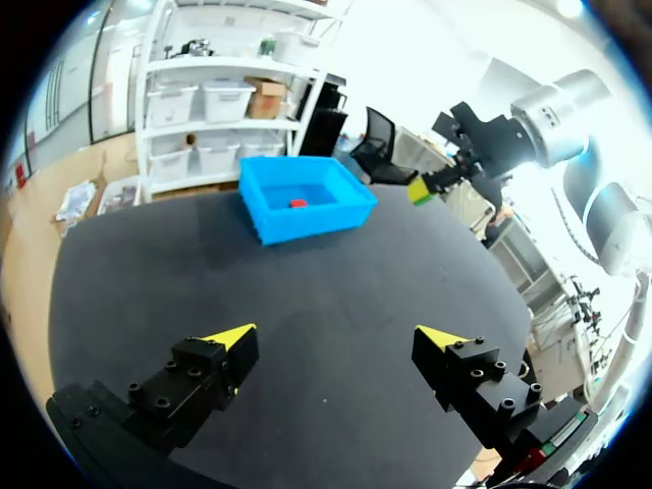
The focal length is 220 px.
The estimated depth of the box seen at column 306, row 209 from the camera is 12.5 inches.
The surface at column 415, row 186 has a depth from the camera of 9.7 inches.
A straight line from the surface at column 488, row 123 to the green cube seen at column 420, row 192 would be 5.1 inches long.
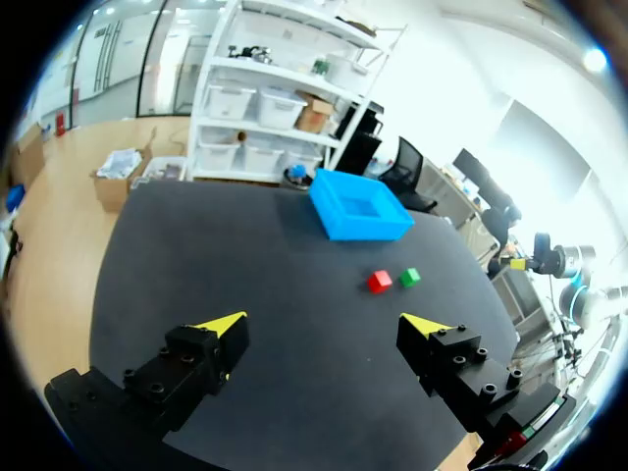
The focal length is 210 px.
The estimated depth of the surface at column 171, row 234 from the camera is 10.4 inches.
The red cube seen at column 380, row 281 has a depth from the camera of 14.2 inches.
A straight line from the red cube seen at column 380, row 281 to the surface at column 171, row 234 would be 14.4 inches long.
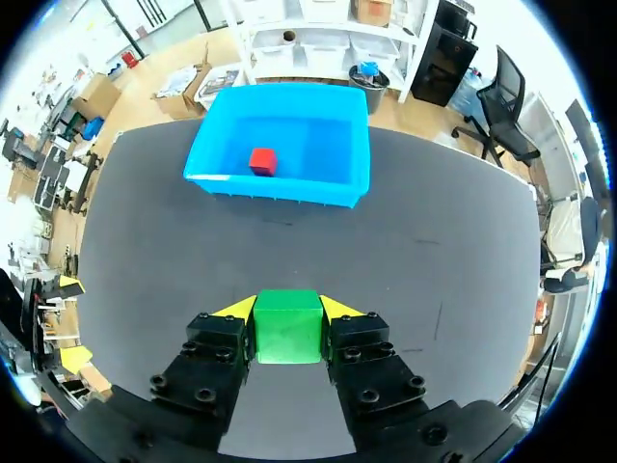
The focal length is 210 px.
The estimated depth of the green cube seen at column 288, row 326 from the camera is 3.6 inches.
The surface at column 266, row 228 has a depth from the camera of 10.7 inches.
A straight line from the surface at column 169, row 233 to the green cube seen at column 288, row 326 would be 11.1 inches long.
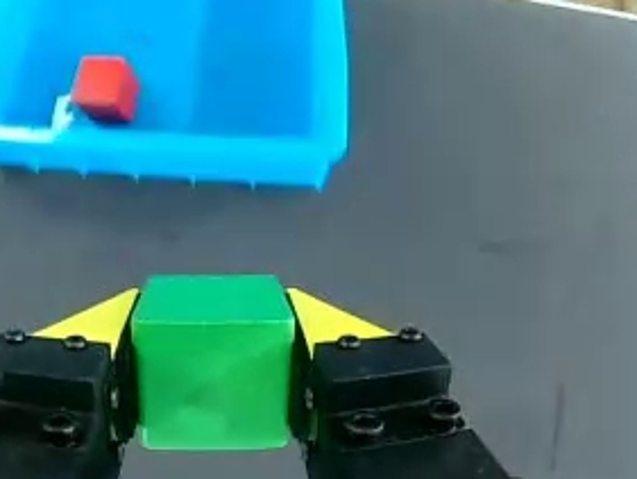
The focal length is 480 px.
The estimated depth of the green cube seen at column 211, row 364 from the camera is 3.8 inches.
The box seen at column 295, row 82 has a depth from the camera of 10.9 inches.
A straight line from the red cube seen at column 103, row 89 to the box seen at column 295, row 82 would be 4.5 inches long.
